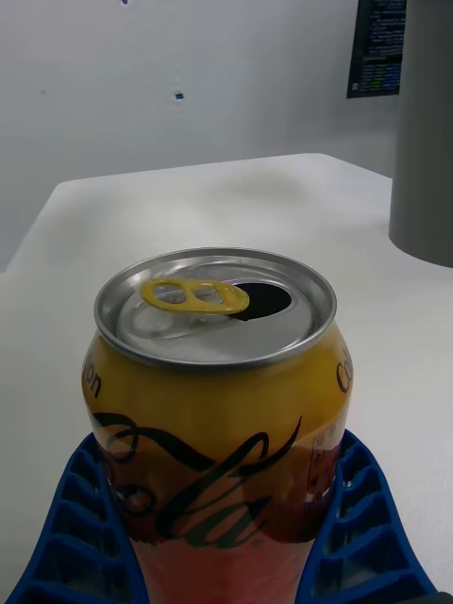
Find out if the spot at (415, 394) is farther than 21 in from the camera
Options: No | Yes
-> No
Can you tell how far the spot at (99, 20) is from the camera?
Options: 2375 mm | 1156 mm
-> 1156 mm
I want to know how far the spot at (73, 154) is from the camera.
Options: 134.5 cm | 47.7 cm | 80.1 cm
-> 134.5 cm
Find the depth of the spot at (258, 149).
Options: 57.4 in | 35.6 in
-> 57.4 in
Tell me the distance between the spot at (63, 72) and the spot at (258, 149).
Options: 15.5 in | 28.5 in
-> 28.5 in
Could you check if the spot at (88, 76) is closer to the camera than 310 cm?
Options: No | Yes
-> Yes
